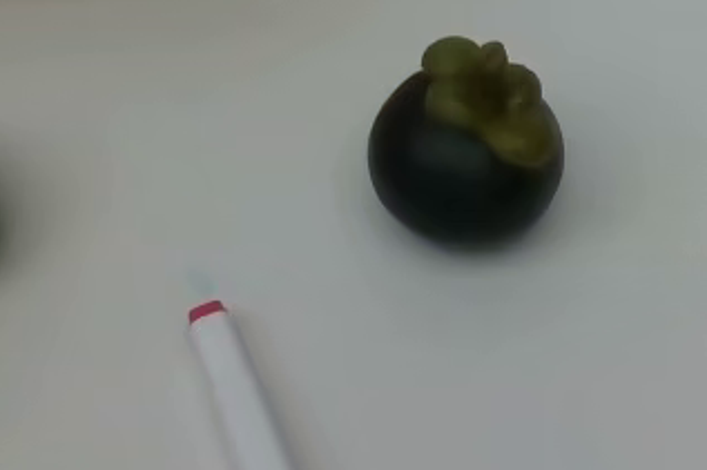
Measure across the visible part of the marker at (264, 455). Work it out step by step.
Actual span ~ 1.7 cm
Endpoints: (233, 468), (289, 446)
Apparent span = sqrt((289 - 233)**2 + (468 - 446)**2) = 60 px
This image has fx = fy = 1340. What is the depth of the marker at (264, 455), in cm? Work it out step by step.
Distance = focal length * actual span / apparent span = 1340 * 1.7 / 60 = 38.0 cm
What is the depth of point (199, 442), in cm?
39.9
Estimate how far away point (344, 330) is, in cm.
42.1
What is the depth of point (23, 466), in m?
0.397
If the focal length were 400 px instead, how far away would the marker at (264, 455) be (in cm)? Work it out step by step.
Distance = focal length * actual span / apparent span = 400 * 1.7 / 60 = 11.3 cm
